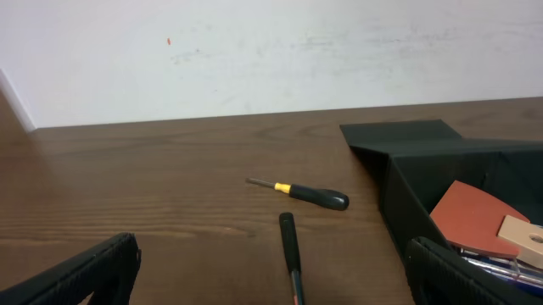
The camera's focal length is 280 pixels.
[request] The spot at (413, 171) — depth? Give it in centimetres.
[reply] 31.0cm.
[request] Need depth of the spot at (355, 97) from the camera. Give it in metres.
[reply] 0.606m.
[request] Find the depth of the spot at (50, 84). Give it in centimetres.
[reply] 58.0cm.
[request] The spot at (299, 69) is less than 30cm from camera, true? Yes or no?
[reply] No.
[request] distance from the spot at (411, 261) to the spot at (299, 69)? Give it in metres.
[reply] 0.524m.
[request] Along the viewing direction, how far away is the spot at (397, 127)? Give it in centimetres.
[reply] 52.4cm.
